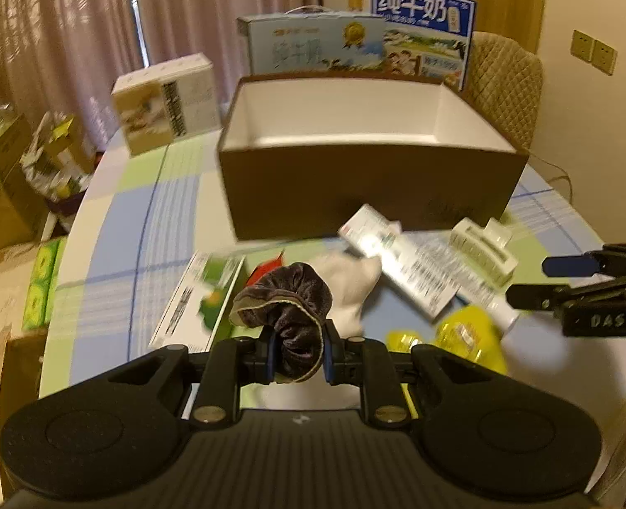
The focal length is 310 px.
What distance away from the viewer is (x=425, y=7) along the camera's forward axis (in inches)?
17.99

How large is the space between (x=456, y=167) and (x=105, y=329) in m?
0.40

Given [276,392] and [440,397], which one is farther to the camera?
[276,392]

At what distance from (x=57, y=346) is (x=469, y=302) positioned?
43.3 centimetres

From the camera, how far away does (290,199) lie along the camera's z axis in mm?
302

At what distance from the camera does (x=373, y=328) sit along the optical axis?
0.27 metres

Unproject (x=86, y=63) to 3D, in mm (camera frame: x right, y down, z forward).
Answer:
(-1046, -890, 939)

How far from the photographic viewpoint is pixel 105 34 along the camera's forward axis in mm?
882

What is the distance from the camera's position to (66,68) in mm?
896

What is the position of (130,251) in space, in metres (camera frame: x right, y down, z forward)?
(-0.223, -0.003, 0.333)

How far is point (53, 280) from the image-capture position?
50.8 cm

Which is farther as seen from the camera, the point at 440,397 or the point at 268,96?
the point at 268,96

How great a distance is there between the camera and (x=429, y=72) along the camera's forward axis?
568mm

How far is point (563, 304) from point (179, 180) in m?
0.48

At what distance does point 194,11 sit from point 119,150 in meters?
1.00

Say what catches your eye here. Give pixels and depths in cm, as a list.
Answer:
- table (110,236): 34.9 cm

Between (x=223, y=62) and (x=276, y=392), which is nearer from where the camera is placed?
(x=276, y=392)

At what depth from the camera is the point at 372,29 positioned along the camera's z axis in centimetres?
47.7
